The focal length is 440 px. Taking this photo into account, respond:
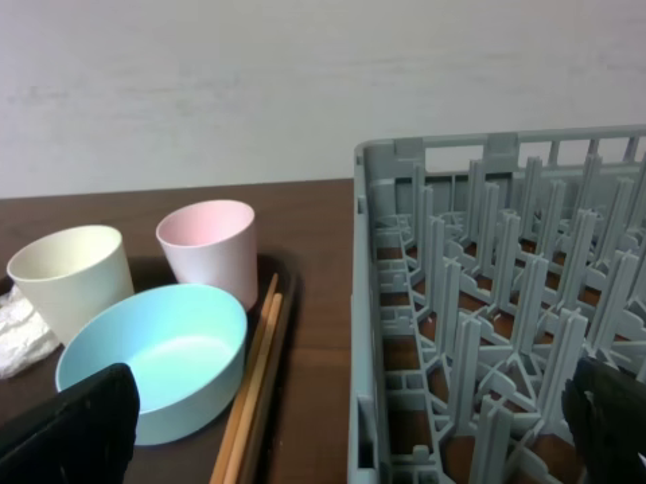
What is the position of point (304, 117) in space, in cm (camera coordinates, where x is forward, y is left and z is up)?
(58.7, 2.3, 16.7)

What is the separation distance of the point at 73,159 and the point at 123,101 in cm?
12.5

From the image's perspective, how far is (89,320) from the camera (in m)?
0.330

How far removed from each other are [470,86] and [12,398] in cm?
56.5

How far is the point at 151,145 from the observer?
0.625 m

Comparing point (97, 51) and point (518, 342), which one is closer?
point (518, 342)

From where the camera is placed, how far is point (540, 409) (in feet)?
0.817

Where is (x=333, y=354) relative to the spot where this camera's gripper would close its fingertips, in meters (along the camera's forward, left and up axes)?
(0.237, -0.004, -0.051)

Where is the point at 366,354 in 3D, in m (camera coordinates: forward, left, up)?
(0.194, -0.020, -0.050)

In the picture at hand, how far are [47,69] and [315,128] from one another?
357 millimetres

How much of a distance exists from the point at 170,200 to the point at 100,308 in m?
0.309

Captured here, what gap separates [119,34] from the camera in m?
0.554

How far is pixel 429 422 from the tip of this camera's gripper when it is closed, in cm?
19.1

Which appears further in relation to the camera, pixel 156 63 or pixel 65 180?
pixel 65 180

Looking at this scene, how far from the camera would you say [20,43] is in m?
0.569

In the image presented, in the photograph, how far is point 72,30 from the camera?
556 mm

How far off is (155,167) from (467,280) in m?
0.475

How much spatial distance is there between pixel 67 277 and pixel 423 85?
0.452 metres

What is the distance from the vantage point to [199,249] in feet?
1.053

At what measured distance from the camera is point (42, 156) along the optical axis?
0.645 m

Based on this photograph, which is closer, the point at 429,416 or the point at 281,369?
the point at 429,416

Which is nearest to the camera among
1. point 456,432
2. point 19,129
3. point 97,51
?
point 456,432

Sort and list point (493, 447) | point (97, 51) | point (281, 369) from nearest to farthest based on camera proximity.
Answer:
point (493, 447) → point (281, 369) → point (97, 51)

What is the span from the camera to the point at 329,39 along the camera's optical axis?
0.537 metres

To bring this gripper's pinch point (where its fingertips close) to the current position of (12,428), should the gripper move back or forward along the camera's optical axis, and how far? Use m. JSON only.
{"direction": "back", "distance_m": 0.025}

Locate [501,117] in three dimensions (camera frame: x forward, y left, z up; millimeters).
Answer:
(565, -237, 165)

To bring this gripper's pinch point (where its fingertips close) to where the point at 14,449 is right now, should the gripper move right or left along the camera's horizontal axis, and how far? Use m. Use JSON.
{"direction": "left", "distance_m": 0.050}
